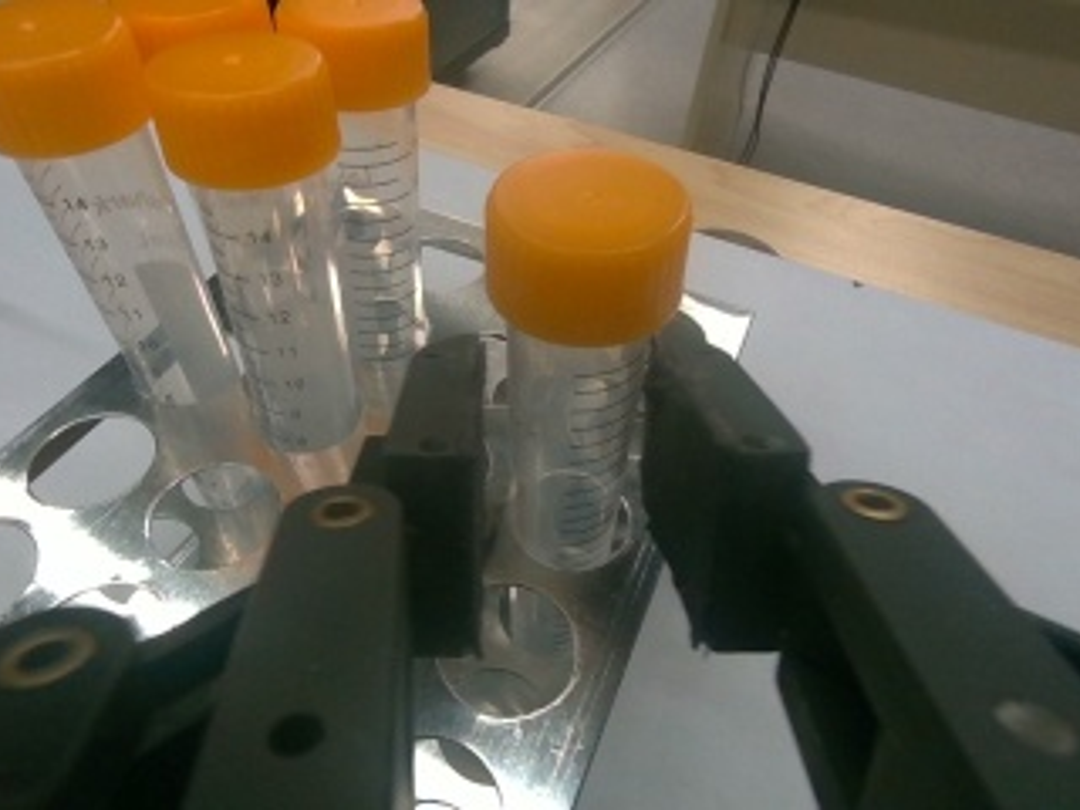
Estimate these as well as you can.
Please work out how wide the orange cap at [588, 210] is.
0.018 metres.

